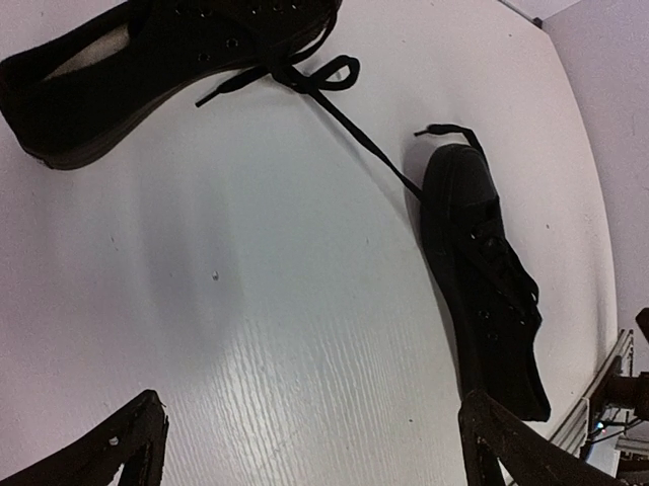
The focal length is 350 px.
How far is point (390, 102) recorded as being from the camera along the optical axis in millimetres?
275

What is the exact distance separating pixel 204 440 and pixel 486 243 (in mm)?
236

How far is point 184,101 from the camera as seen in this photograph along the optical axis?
0.19 metres

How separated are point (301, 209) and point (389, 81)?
15.1cm

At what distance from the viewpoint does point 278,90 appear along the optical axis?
226 mm

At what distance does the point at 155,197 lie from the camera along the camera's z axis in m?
0.18

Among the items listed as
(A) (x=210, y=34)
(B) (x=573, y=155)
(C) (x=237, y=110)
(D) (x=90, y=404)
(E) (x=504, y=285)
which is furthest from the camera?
(B) (x=573, y=155)

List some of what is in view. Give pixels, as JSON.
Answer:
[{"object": "thin lace", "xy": [350, 127]}]

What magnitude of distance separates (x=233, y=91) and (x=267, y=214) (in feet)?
0.28

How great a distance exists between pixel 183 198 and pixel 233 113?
0.07m

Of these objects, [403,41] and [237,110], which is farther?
[403,41]

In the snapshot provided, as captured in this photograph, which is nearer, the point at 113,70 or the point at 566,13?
the point at 113,70

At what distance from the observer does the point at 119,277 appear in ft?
0.54

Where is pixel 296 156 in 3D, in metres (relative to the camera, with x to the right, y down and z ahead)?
(-0.013, -0.054, 0.226)

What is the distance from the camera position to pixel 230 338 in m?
0.19

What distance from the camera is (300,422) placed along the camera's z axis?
20.1cm

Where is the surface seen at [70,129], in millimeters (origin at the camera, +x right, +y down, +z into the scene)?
(-124, -55, 138)

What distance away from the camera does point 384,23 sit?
291mm
